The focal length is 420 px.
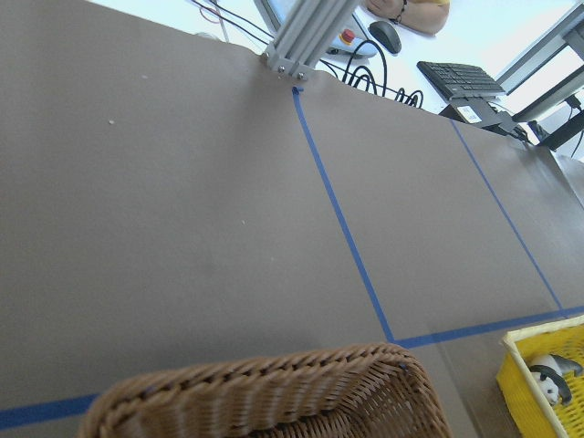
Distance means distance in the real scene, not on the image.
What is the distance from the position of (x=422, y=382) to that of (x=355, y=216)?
0.22 metres

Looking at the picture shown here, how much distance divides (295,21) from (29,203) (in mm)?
369

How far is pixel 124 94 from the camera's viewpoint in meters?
0.41

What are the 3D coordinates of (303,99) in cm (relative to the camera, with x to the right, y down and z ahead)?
(1.5, -16.5, 57.5)

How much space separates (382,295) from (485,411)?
0.526 ft

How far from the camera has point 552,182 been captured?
961mm

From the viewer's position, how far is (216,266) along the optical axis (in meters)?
0.36

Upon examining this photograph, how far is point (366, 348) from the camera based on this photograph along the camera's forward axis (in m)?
0.31

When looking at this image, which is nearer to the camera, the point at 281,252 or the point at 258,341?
the point at 258,341

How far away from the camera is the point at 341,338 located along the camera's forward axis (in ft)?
1.28

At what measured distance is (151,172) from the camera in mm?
376

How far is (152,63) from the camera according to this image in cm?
45.2

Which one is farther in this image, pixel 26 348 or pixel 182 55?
pixel 182 55

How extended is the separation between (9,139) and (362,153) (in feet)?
1.34

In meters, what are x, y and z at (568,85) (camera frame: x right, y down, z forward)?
(0.598, -0.293, 0.910)

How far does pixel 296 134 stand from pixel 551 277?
19.56 inches

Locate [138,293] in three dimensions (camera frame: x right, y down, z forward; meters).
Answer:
(-0.113, 0.053, 0.312)

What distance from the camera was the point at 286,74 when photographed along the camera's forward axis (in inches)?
22.68

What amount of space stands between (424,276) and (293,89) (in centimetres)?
29.7

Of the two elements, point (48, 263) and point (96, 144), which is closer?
point (48, 263)

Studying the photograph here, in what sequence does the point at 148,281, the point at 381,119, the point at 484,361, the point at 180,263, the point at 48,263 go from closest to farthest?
the point at 48,263, the point at 148,281, the point at 180,263, the point at 484,361, the point at 381,119

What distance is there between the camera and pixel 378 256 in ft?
1.59

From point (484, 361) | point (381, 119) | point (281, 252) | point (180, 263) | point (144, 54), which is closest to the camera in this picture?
point (180, 263)
